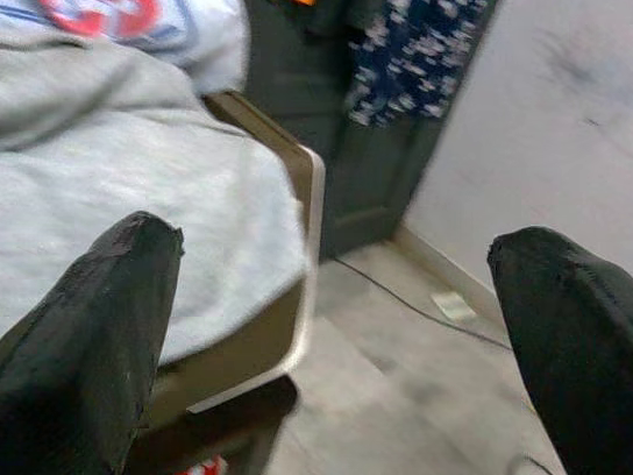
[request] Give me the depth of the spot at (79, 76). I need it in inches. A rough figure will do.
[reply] 10 inches
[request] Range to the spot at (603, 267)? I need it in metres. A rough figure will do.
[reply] 0.08 metres
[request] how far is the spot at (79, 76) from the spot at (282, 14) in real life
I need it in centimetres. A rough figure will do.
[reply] 65 centimetres
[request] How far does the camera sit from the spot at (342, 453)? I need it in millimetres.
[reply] 949 millimetres
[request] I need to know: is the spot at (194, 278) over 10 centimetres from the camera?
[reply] Yep
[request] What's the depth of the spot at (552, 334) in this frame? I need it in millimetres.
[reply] 82 millimetres
